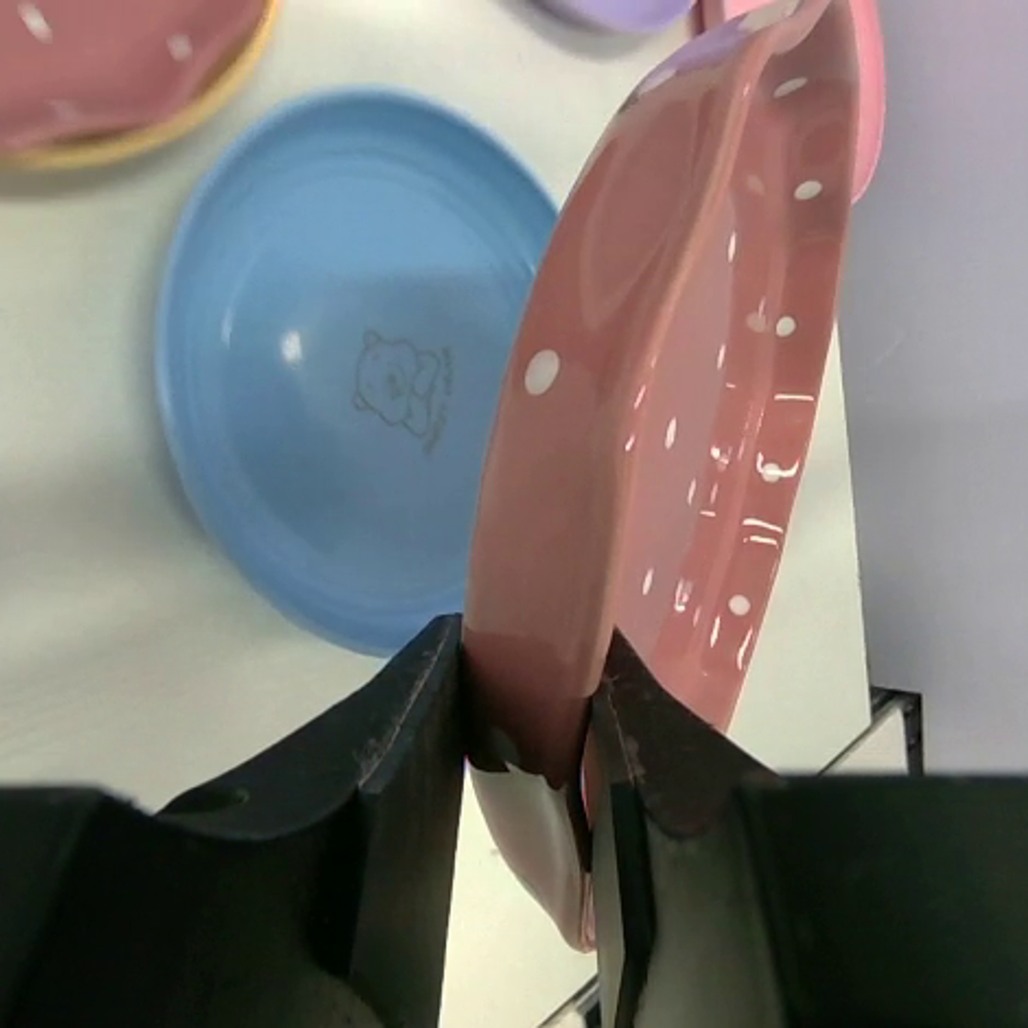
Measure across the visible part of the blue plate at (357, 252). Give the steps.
True size ≈ 17.8 cm
Edge pixels: (274, 602), (396, 94)
Size in pixels = √((396 - 274)² + (602 - 94)²) = 522 px
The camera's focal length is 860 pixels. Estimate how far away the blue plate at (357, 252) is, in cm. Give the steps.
Distance from the camera = focal length × true size / size in pixels = 860 × 17.8 / 522 = 29.3 cm
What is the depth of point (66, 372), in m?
0.240
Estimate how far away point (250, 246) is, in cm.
27.6
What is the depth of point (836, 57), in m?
0.166
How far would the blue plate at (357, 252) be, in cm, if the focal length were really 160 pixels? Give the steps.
Distance from the camera = focal length × true size / size in pixels = 160 × 17.8 / 522 = 5.5 cm
